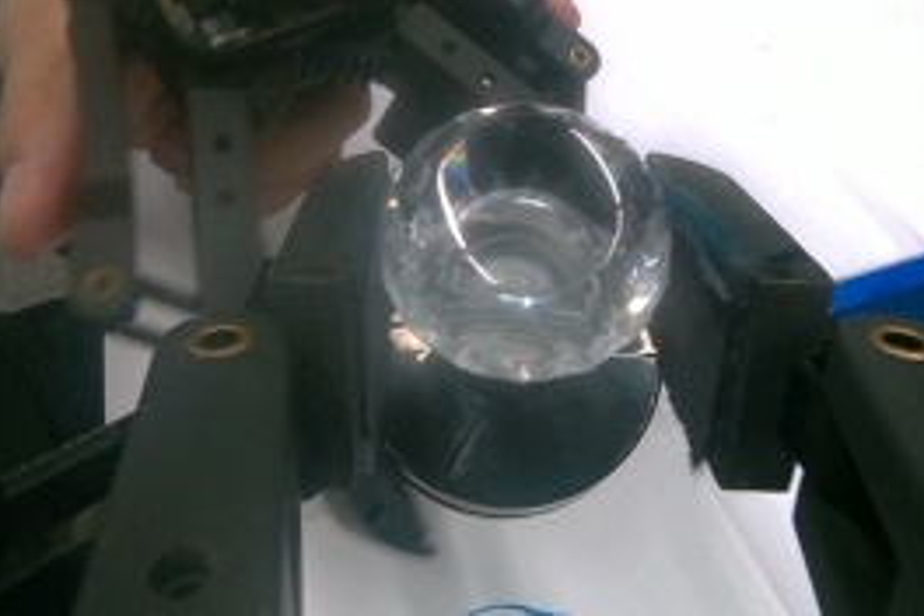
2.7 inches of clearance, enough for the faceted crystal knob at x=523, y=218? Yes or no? yes
